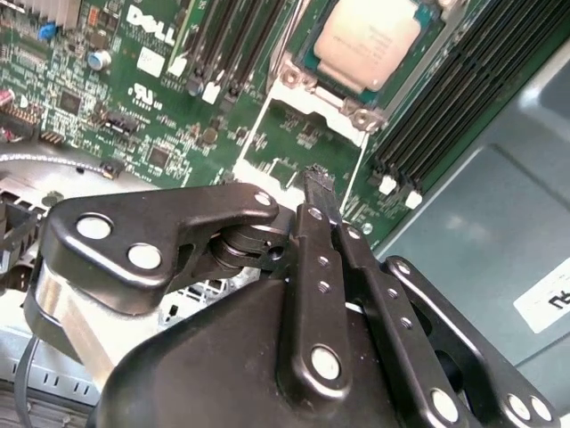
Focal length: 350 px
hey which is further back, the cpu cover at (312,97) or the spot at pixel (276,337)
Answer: the cpu cover at (312,97)
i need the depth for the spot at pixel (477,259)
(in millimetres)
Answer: roughly 173 millimetres
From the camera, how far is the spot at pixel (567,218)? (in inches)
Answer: roughly 6 inches
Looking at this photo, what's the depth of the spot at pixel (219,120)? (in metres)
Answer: roughly 0.21 metres
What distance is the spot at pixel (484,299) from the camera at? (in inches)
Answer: roughly 6 inches
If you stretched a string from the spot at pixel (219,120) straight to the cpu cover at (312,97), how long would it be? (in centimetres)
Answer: roughly 6 centimetres
